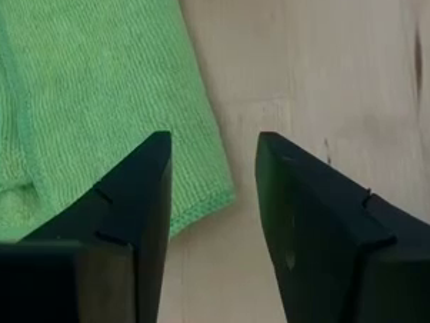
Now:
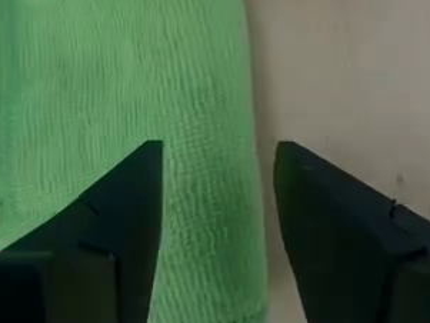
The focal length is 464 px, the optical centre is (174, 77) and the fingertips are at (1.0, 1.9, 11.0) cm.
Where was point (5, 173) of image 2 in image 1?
[30, 158]
